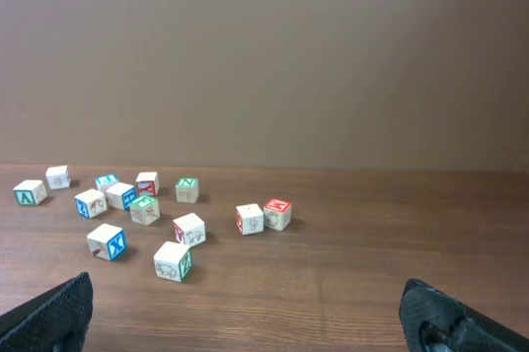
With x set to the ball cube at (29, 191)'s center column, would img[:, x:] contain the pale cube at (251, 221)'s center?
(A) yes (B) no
(A)

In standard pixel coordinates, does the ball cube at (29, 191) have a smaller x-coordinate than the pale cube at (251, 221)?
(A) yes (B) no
(A)

